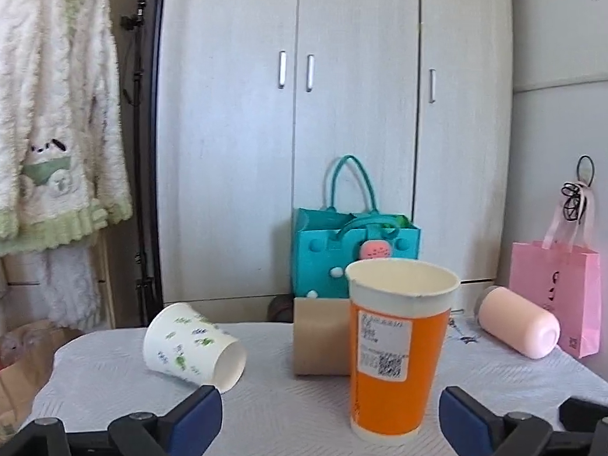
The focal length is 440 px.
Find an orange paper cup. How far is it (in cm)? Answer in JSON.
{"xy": [400, 348], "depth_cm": 29.7}
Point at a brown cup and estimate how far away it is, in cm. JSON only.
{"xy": [321, 340], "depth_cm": 40.9}
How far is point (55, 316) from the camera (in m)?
0.975
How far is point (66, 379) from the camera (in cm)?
38.0
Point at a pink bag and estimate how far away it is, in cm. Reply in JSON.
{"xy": [557, 293], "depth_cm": 102.1}
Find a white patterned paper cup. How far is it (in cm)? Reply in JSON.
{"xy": [193, 353], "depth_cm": 37.8}
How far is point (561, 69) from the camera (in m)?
1.004
